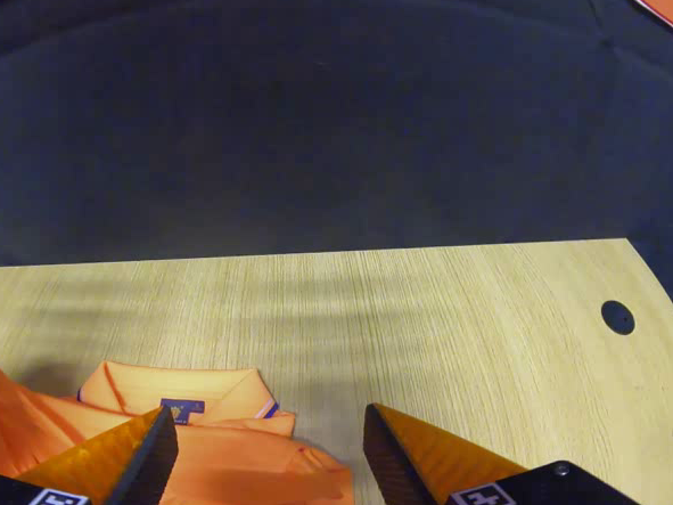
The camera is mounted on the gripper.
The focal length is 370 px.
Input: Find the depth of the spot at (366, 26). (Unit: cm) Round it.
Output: Somewhere near 22 cm.
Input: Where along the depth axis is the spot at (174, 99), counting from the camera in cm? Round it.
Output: About 24 cm.
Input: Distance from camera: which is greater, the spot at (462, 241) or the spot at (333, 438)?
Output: The spot at (462, 241), I'd say.
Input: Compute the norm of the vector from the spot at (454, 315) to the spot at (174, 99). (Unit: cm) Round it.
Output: Somewhere around 35 cm.
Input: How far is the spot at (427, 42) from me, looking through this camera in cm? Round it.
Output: 23 cm or so.
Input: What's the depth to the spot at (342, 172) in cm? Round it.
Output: Looks like 33 cm.
